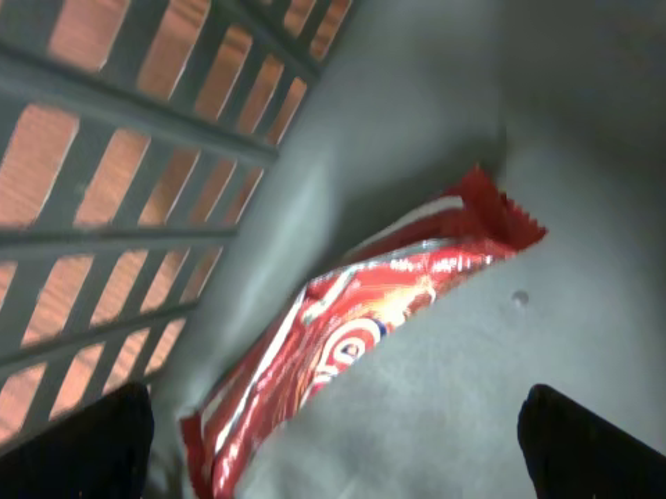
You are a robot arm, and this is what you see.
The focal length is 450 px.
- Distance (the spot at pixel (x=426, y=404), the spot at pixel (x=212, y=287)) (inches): 4.2
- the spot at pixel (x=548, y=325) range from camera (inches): 7.2
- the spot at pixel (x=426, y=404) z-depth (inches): 7.7
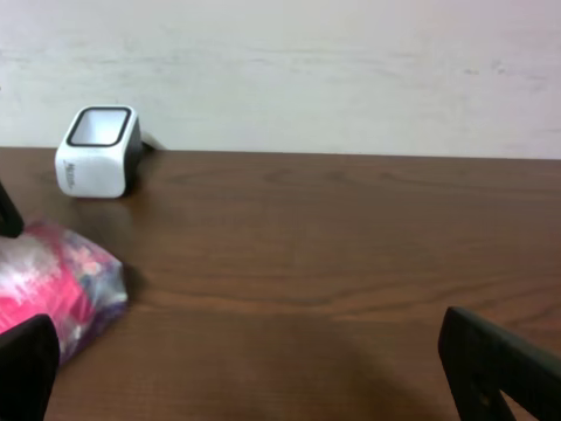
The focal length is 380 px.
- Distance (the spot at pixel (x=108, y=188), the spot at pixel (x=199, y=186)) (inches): 4.6
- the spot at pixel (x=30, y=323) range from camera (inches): 3.3
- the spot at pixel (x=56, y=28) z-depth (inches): 19.9
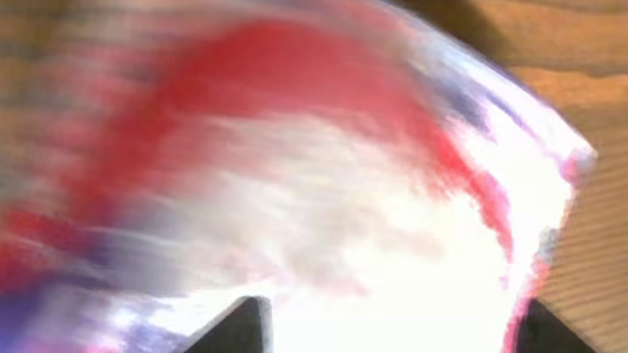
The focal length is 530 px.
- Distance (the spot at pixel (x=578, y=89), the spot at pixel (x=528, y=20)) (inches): 1.5
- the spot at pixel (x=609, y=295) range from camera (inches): 8.6
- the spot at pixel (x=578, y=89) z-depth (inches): 7.9
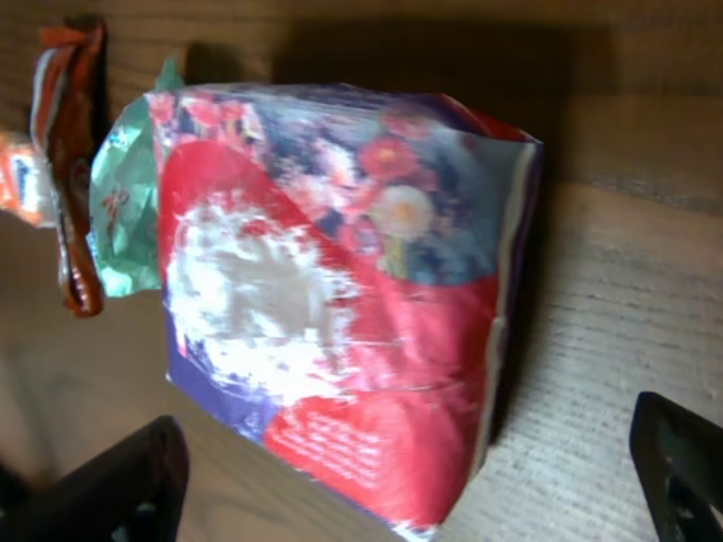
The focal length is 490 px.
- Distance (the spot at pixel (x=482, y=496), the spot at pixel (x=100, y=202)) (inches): 8.1
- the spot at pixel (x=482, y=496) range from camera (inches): 7.2
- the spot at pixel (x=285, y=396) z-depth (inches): 5.7
